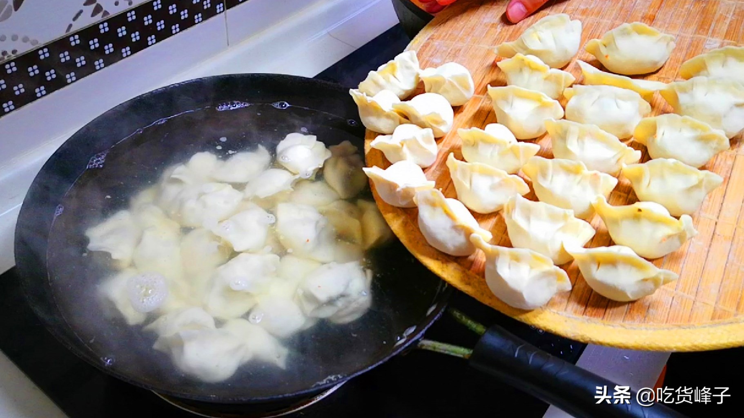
Estimate the actual length of the pleated dumpling seen at x=620, y=272.
7.2 cm
